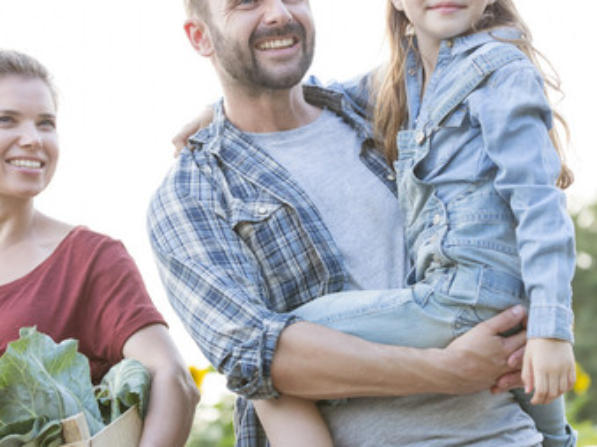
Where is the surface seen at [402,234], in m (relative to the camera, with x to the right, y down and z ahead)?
(0.21, 0.02, 2.60)

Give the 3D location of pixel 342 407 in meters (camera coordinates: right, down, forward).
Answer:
(0.09, 0.36, 2.47)

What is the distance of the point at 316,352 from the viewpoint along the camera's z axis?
2.31 metres

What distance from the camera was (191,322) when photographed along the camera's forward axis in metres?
2.45

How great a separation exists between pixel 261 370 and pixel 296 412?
13cm

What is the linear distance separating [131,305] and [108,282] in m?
0.08

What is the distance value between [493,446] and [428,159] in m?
0.57

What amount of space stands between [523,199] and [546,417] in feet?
1.84

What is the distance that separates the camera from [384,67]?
281 cm

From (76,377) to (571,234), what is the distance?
0.93m

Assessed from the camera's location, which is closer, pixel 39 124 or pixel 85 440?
pixel 85 440

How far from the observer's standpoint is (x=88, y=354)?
264 cm

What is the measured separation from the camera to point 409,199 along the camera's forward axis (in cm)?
252

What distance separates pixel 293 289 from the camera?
8.27 feet

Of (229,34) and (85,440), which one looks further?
(229,34)

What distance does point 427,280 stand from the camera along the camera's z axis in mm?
2412

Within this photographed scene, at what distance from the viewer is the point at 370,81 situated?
2.87m

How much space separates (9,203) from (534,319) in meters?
1.16

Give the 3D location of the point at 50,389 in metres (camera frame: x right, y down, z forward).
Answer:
(-0.43, 0.29, 2.20)

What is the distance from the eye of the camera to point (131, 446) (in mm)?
2386

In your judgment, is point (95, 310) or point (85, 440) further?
point (95, 310)
